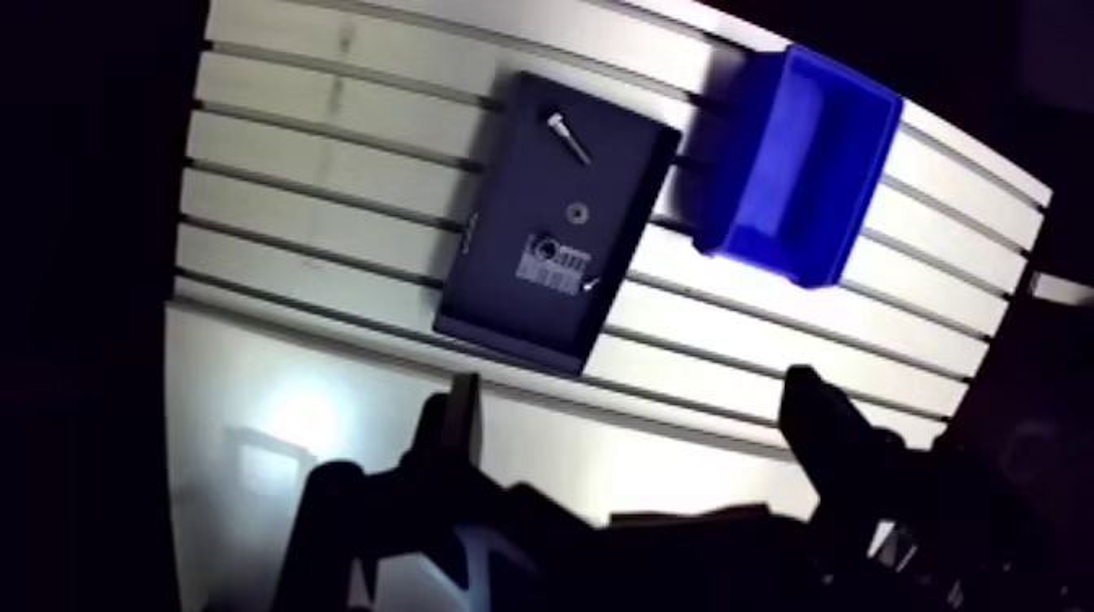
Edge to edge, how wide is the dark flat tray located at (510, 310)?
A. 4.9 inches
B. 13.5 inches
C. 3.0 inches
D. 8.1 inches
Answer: A
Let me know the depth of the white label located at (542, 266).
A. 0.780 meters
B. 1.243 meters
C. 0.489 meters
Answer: C
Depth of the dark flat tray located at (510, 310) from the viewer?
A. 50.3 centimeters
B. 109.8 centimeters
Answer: A
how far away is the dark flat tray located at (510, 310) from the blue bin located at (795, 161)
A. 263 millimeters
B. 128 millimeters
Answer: A
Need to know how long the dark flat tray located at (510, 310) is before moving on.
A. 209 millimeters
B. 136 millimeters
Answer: A
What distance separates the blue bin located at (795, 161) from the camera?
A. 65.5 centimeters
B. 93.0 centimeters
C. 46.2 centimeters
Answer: C
